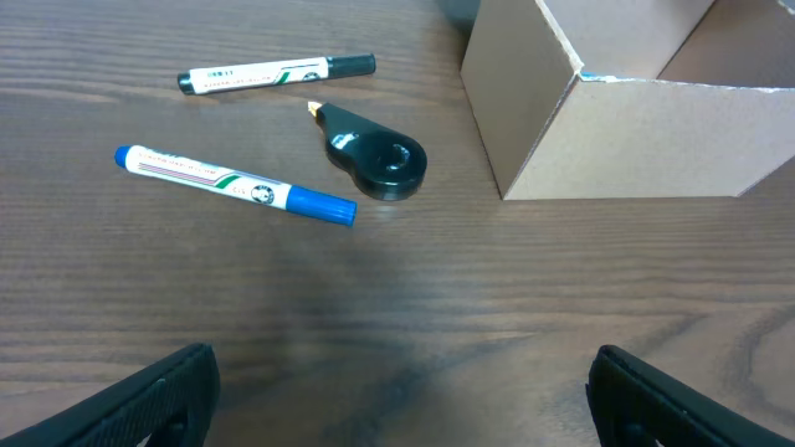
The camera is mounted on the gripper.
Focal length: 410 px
(1) If a plan requires the smooth white cylindrical whiteboard marker @ column 203, row 81 to be right of the gripper in the camera view, is that requirement met?
Solution: no
(2) In a top-bottom mirrored copy of this photo, which side shows the blue marker @ column 221, row 180, left or right?
Solution: left
(3) A horizontal line sweeps up the photo from the bottom edge. Which of the blue marker @ column 221, row 180 or the smooth white cylindrical whiteboard marker @ column 203, row 81 does it touch first?
Solution: the blue marker
